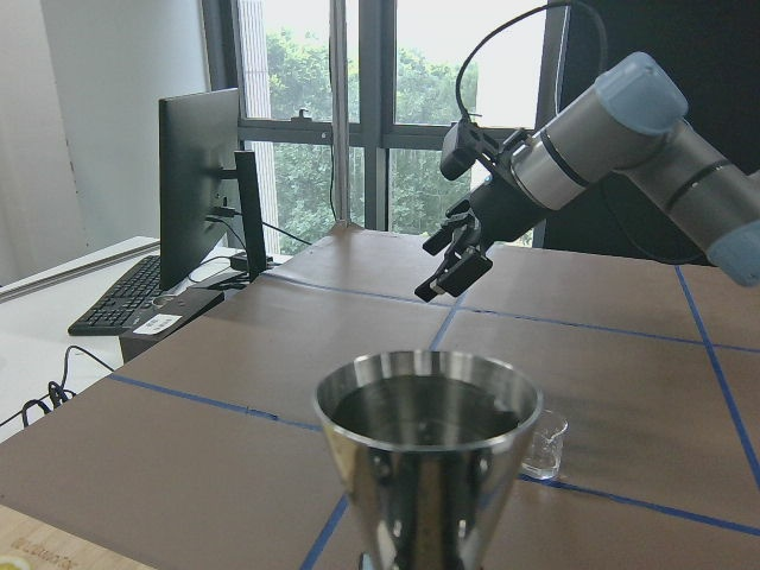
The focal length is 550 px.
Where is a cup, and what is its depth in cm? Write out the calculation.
Position in the image: (542, 457)
Edges: (537, 479), (554, 411)
Span in the image = √((554 − 537)² + (479 − 411)²) = 70 px
True span ≈ 7.6 cm
Depth = focal length × true span ÷ span in the image = 550 × 7.6 ÷ 70 = 59.7 cm
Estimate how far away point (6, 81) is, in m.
2.04
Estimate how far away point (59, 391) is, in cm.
77.1
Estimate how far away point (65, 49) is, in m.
2.01
